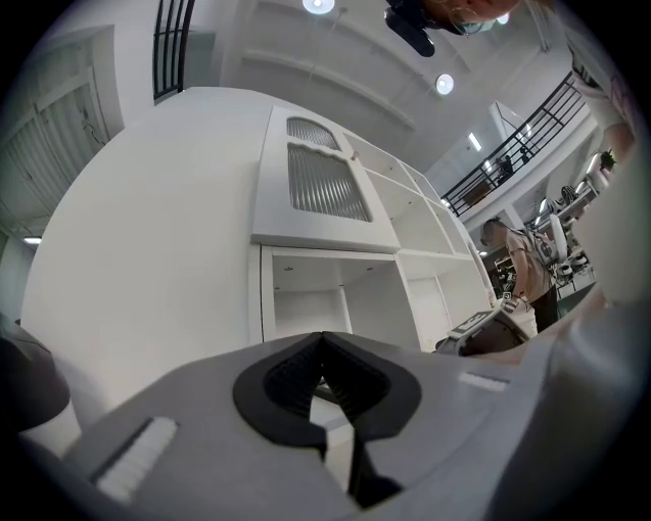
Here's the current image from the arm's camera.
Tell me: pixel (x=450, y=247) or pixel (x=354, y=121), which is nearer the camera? Pixel (x=450, y=247)
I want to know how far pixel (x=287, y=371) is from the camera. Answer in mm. 70 mm
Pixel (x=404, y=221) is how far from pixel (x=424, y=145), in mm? 5124 mm
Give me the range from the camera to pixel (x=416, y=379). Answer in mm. 49 mm
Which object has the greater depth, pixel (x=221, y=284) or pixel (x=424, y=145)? Pixel (x=424, y=145)
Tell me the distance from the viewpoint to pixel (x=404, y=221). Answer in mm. 727 mm
